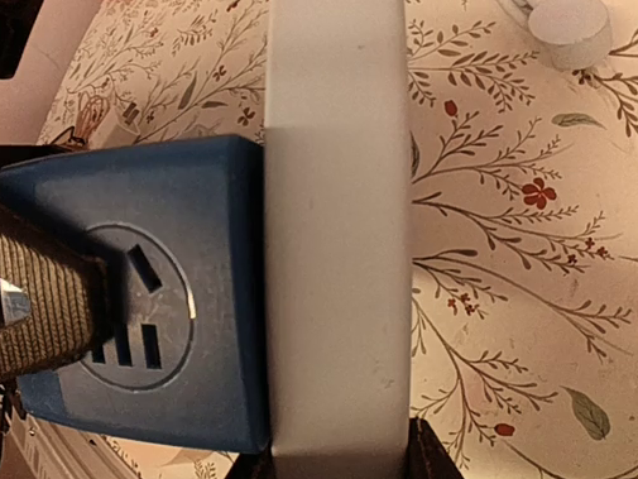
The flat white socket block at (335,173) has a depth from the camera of 7.2 centimeters.
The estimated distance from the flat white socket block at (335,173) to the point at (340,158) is 0.3 centimeters.
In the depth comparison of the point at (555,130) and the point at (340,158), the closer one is the point at (340,158).
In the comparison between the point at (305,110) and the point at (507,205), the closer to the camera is the point at (305,110).
